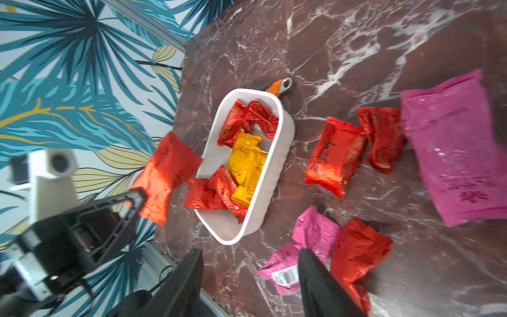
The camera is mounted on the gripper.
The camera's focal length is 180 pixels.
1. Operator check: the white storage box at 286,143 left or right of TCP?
right
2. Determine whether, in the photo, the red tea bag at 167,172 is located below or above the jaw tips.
above
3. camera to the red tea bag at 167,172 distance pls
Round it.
about 0.20 m
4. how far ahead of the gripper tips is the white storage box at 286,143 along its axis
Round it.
about 0.21 m
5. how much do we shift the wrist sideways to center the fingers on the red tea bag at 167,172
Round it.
left by 0.09 m
